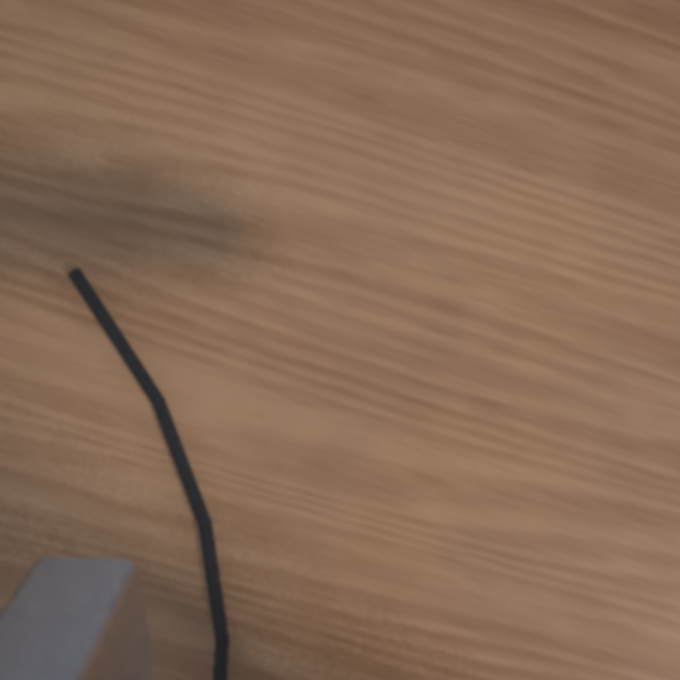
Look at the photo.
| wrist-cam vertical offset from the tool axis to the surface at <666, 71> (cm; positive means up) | 5.3 |
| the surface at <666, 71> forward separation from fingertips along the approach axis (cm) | 19.5 |
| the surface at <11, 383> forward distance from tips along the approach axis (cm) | 13.3 |
